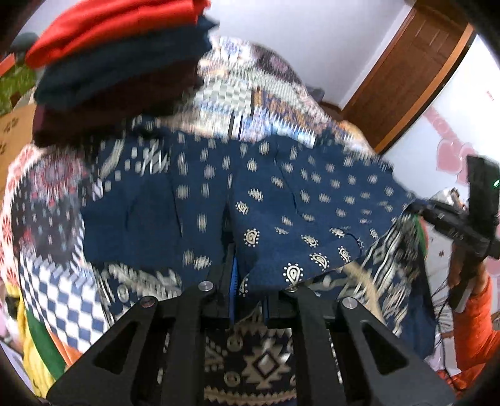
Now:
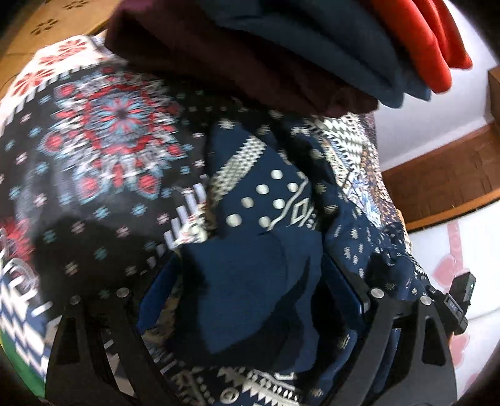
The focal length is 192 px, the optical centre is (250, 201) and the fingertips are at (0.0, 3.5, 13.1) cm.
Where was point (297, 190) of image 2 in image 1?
[149, 156]
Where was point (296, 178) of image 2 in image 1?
[147, 150]
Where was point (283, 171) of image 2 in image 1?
[137, 150]
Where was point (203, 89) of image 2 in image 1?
[92, 134]
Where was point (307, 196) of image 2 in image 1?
[159, 152]
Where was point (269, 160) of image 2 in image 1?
[127, 150]
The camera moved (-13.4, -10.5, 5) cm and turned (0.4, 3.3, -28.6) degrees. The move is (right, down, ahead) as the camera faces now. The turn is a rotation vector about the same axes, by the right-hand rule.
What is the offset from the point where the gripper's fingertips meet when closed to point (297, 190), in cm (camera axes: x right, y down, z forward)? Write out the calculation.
Same point in image 1: (149, 156)
Lens distortion: too large to triangulate
Depth by eye ≈ 15.8 cm
Right of the camera = (x - centre x) * depth / focal length = (297 - 250) * 15.8 / 192 = 3.9 cm
Down from the camera = (y - centre y) * depth / focal length = (190 - 201) * 15.8 / 192 = -0.9 cm
Offset = (right, down, depth) - fingertips = (3.9, -0.9, 15.8) - (0.0, 3.5, 13.1) = (3.9, -4.4, 2.7) cm
Would the fingertips close on that exact spot? no
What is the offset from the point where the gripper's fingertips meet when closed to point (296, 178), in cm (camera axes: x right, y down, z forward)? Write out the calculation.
Same point in image 1: (147, 150)
Lens distortion: too large to triangulate
Depth by eye ≈ 16.1 cm
Right of the camera = (x - centre x) * depth / focal length = (296 - 250) * 16.1 / 192 = 3.9 cm
Down from the camera = (y - centre y) * depth / focal length = (178 - 201) * 16.1 / 192 = -1.9 cm
Offset = (right, down, depth) - fingertips = (3.9, -1.9, 16.1) - (0.0, 3.5, 13.1) = (3.9, -5.4, 3.0) cm
Would the fingertips close on that exact spot? no
